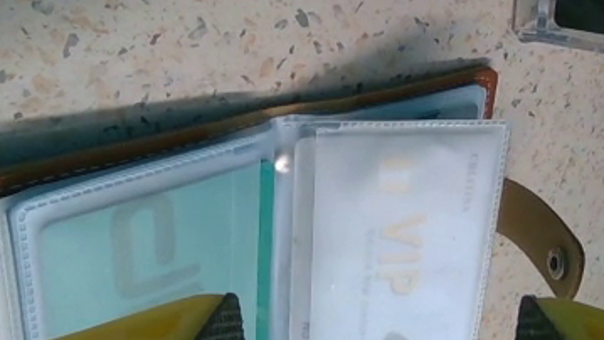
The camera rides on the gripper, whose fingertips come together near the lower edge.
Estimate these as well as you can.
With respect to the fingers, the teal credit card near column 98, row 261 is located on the left.
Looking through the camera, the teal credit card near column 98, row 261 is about 5.3 in away.
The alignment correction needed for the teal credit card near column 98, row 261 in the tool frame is 2.3 in to the left and 0.8 in down.
